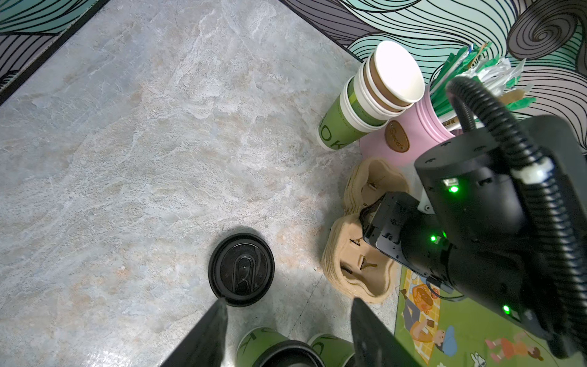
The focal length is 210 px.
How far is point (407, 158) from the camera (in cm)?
38.6
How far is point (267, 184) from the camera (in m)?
0.346
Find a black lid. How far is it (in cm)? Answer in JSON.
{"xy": [241, 268], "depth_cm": 27.1}
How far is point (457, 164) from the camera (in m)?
0.119
